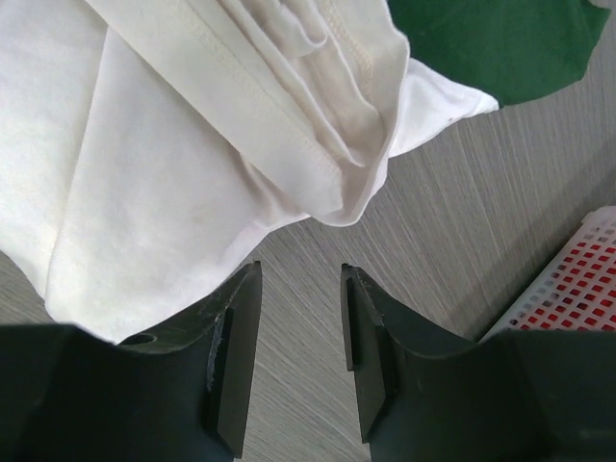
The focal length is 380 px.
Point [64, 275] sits 5.5 inches from the camera.
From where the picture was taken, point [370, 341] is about 3.6 inches away.
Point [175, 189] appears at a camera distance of 5.9 inches.
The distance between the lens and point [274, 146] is 6.2 inches.
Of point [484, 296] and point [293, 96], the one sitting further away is point [484, 296].
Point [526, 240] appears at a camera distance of 14.3 inches.
